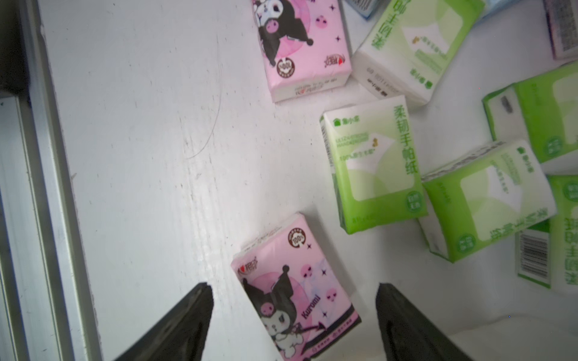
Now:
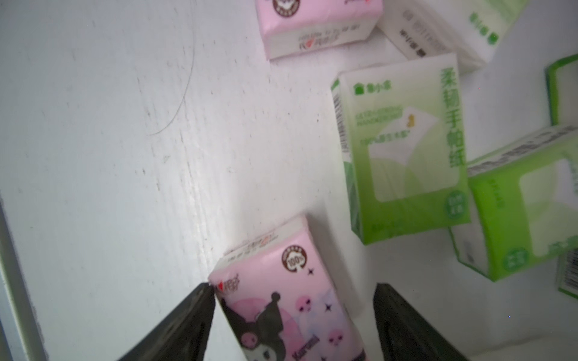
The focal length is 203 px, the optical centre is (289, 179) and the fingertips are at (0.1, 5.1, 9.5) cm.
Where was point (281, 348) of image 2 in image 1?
[292, 310]
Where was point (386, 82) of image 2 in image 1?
[356, 117]
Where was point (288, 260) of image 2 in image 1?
[293, 239]
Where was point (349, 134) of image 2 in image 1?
[332, 152]
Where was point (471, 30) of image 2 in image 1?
[413, 80]
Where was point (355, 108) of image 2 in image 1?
[335, 135]
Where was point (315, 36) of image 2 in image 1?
[306, 87]
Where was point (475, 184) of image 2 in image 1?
[429, 186]
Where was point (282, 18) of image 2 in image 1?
[283, 78]
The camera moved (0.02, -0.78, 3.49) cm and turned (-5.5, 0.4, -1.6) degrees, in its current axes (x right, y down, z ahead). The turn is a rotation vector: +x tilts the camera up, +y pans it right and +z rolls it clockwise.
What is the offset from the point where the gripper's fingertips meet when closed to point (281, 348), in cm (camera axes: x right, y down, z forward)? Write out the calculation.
Match in image 1: (292, 310)
Lens distortion: small
Corrected for the turn = (292, 310) rotated by (5.5, -0.4, 1.6) degrees = (287, 284)
Disparity in y = 284 - 348 = -64 px
Pixels from centre = 284 - 179 = 105 px
Depth = (focal length * move down - pixels from centre * move ahead) / disparity = (203 * (-0.78) - 105 * 3.49) / (-64) = (-158.34 - 366.45) / (-64) = -524.79 / (-64) = 8.2 cm
Right of the camera ~ -0.3 cm
Down from the camera ~ 6.4 cm
From the fingertips = (right, down, depth) - fingertips = (-0.3, 6.4, 8.2) - (0.1, 5.1, 9.5) = (-0.4, 1.3, -1.3) cm
If I closed now, would that point be between the fingertips? yes
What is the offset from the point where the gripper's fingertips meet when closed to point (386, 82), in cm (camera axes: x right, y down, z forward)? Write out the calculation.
Match in image 1: (356, 117)
Lens distortion: small
Corrected for the turn = (356, 117) rotated by (5.5, -0.4, 1.6) degrees = (359, 97)
Disparity in x = 359 - 386 = -27 px
Pixels from centre = 359 - 289 = 70 px
Depth = (focal length * move right - pixels from centre * move ahead) / disparity = (203 * 0.02 - 70 * 3.49) / (-27) = (4.06 - 244.3) / (-27) = -240.24 / (-27) = 8.9 cm
Right of the camera ~ 4.3 cm
Down from the camera ~ -4.0 cm
From the fingertips = (right, down, depth) - fingertips = (4.3, -4.0, 8.9) - (0.1, 5.1, 9.5) = (4.2, -9.1, -0.6) cm
If I closed now, would that point be between the fingertips? no
